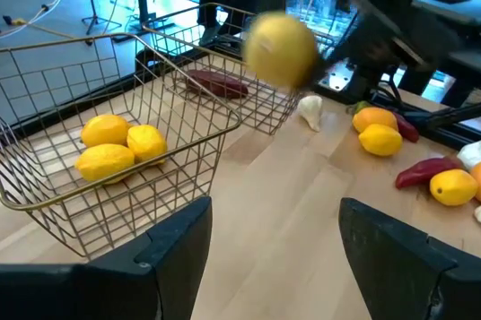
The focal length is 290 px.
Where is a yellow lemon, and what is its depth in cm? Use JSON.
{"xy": [452, 184], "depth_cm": 39.9}
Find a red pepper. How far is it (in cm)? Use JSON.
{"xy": [418, 174], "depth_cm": 43.3}
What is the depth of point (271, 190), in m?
0.41
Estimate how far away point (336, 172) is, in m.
0.45
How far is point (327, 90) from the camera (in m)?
0.62
